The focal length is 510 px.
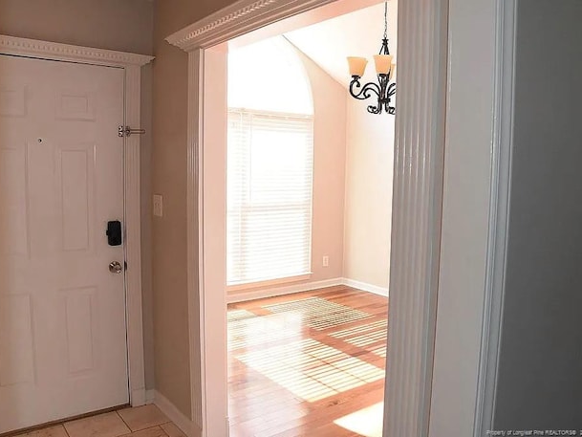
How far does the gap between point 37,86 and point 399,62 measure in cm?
207

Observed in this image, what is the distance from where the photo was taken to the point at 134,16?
291cm

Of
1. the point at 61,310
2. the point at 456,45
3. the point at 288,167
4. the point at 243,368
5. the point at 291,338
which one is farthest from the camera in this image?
the point at 288,167

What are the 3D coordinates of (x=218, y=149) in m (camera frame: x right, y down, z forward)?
(-0.37, -0.35, 2.59)

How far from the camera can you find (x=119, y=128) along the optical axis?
9.56 feet

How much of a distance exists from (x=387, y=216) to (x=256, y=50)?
7.49 ft

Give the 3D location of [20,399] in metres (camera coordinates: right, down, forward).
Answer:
(-1.45, 0.97, 2.74)

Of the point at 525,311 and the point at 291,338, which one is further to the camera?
the point at 291,338

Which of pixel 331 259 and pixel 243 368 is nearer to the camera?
pixel 243 368

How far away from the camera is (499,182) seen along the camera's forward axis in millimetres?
1125

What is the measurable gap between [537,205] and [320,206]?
15.9ft

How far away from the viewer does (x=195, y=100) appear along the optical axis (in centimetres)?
254

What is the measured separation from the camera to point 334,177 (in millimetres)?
6121

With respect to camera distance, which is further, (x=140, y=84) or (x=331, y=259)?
(x=331, y=259)

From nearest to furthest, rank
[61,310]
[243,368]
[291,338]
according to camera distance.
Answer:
1. [61,310]
2. [243,368]
3. [291,338]

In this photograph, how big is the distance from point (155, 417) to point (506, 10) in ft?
9.00

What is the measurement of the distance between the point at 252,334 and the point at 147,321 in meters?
1.50

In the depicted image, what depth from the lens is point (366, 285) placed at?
603cm

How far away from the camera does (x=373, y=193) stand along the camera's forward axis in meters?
5.85

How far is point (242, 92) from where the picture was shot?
17.2 feet

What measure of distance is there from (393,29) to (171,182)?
2657 mm

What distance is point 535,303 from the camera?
1247 mm

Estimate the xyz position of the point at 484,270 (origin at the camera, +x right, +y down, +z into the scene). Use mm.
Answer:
(434, 116, 1147)
